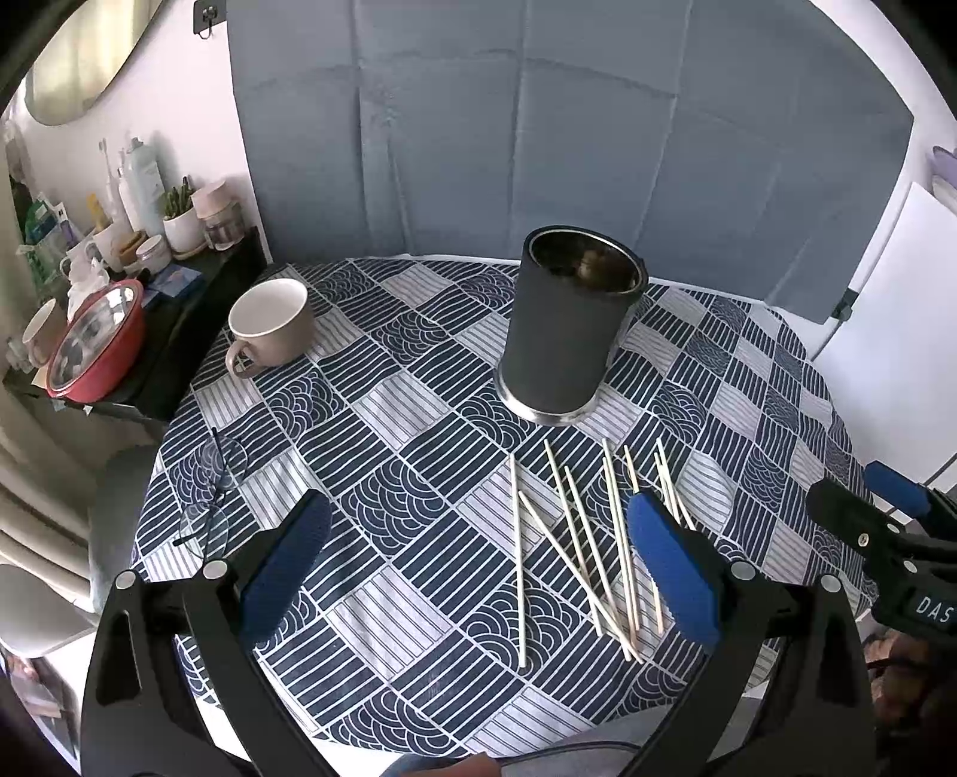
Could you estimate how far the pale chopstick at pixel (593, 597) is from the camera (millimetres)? ~256 millimetres
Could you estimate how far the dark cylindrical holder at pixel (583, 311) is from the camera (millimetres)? ~264 millimetres
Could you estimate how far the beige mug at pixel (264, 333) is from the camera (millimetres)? ~328 millimetres
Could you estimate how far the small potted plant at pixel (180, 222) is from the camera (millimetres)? ~377 millimetres
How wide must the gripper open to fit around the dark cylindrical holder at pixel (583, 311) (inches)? ~3.6 inches
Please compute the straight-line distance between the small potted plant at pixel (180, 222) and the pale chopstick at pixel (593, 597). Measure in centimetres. ~69.7 centimetres
